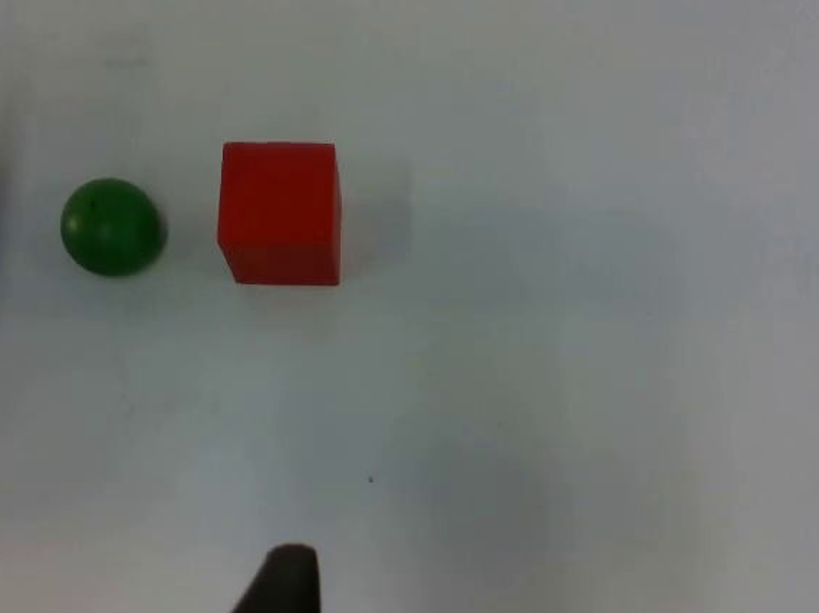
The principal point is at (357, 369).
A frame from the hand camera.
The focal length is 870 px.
(1) Where would the green ball be in the camera's coordinate system (x right, y down, z forward)? Give x, y, z in cm.
Solution: (-10.6, -6.4, 38.1)
